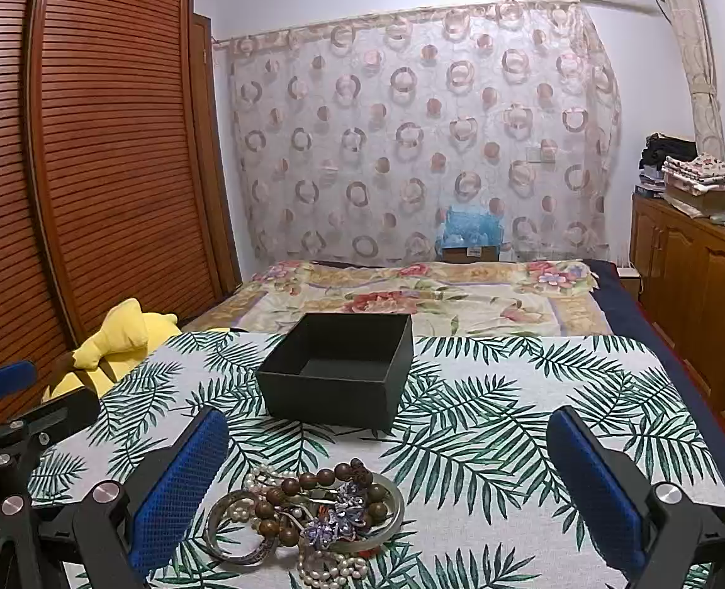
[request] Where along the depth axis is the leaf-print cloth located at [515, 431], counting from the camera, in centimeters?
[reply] 31.0 centimeters
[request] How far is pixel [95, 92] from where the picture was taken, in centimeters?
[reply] 84.1 centimeters
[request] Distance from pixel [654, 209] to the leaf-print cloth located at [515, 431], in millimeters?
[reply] 1939 millimeters
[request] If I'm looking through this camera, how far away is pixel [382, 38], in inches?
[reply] 73.6 inches
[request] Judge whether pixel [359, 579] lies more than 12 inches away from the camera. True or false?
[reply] false
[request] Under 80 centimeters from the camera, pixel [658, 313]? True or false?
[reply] false
